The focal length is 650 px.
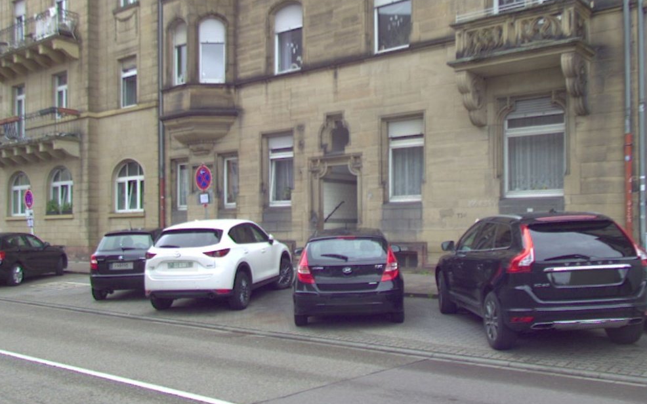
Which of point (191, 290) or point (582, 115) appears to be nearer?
point (191, 290)

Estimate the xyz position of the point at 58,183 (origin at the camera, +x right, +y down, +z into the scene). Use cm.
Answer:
(-1092, -71, 2671)

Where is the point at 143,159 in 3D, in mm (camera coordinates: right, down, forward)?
(-6293, -1433, 22759)

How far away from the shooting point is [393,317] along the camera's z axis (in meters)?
10.2

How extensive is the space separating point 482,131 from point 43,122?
61.6ft

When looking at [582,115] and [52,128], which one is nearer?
[582,115]

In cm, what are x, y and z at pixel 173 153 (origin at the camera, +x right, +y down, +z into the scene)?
(-499, -156, 2171)

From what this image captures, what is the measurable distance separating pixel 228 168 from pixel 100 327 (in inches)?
410

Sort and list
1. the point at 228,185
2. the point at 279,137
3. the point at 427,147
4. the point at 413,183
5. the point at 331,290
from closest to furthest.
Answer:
the point at 331,290 → the point at 427,147 → the point at 413,183 → the point at 279,137 → the point at 228,185

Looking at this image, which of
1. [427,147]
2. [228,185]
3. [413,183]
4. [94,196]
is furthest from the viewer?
[94,196]

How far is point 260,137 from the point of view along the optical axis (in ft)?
63.3

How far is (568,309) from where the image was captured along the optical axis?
24.2 feet

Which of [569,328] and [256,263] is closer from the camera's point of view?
[569,328]

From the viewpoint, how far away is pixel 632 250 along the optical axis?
7462mm

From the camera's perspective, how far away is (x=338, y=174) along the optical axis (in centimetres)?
1896

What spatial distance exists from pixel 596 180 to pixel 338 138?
771 centimetres

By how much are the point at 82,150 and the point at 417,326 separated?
18154 mm

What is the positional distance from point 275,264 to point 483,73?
6.06 metres

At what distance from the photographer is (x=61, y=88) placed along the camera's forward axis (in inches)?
1033

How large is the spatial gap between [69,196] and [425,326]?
760 inches

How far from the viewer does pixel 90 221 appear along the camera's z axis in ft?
79.5

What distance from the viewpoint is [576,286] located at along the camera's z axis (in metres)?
7.53

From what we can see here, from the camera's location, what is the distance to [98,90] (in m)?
24.5
